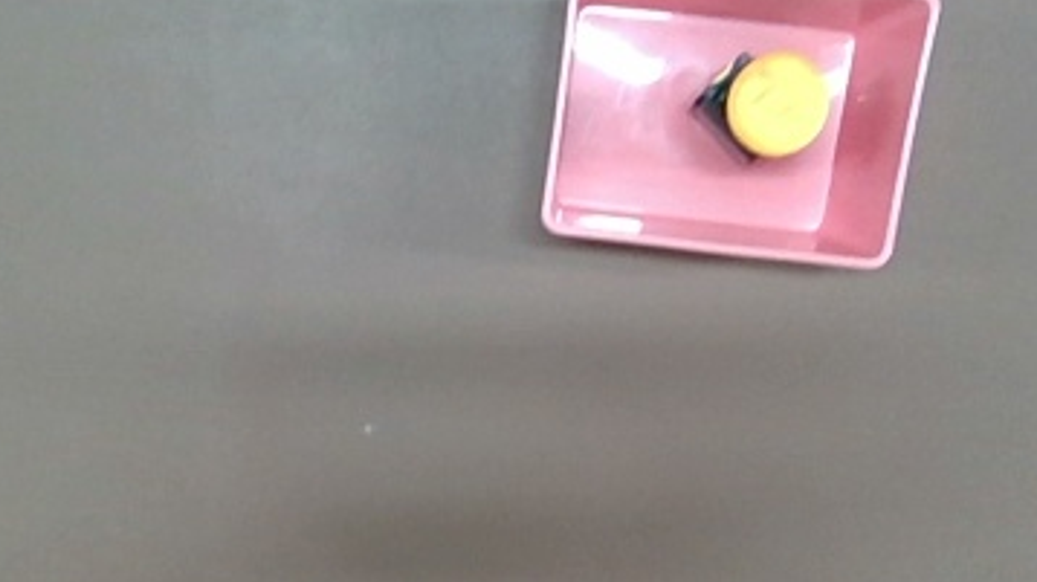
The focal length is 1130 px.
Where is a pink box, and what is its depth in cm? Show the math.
Position in the image: (638, 172)
Endpoints: (561, 92), (912, 131)
Size in the image = √((912 - 561)² + (131 - 92)²) = 353 px
Actual size ≈ 15.1 cm
Depth = focal length × actual size / size in the image = 1130 × 15.1 / 353 = 48.3 cm
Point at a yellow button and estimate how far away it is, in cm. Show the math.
Position in the image: (780, 91)
Endpoints: (740, 143), (815, 67)
Size in the image = √((815 - 740)² + (143 - 67)²) = 107 px
Actual size ≈ 4.0 cm
Depth = focal length × actual size / size in the image = 1130 × 4.0 / 107 = 42.2 cm
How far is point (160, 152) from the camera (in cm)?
52.3
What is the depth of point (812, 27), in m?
0.50
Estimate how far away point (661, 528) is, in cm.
55.8
